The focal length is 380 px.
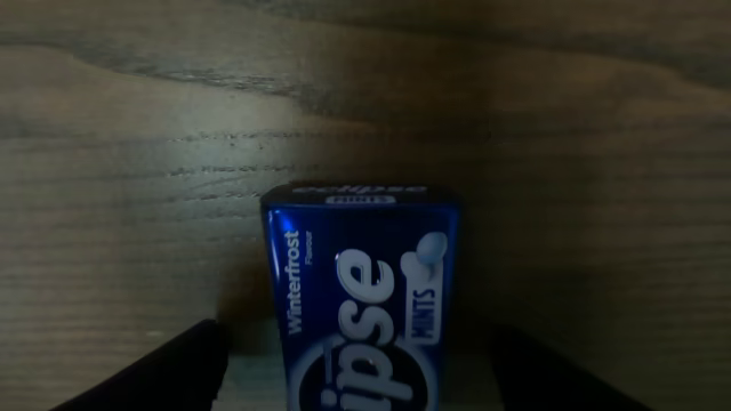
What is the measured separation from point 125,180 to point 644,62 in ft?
0.40

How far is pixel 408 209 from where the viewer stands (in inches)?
2.67

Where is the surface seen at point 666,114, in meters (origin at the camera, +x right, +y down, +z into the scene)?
(0.070, -0.022, 0.086)

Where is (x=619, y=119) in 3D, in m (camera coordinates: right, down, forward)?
(0.059, -0.021, 0.086)

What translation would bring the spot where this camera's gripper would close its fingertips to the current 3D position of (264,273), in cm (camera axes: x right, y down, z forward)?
(-2.5, -1.4, -0.5)

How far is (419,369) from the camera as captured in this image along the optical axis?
7.3 centimetres

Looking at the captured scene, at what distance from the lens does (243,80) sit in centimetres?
8.4

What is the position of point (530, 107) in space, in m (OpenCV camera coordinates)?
(0.038, -0.023, 0.085)

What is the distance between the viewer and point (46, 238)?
92 mm

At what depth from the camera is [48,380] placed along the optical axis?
101mm

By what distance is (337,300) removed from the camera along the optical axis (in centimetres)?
7.0

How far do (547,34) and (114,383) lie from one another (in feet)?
0.37

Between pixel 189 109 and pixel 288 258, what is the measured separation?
0.146 feet

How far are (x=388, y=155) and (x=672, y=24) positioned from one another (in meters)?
0.07

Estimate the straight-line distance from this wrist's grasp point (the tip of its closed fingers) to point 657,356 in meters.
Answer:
0.08

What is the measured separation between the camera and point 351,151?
8.8 centimetres

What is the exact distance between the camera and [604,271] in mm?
94

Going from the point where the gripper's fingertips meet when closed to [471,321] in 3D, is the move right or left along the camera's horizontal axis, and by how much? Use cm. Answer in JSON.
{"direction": "right", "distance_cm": 2.8}

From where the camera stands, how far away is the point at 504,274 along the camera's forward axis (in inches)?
3.71

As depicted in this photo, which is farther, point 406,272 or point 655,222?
point 655,222

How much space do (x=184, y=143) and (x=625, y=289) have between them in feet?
0.38

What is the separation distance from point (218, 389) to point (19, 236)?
0.205 ft
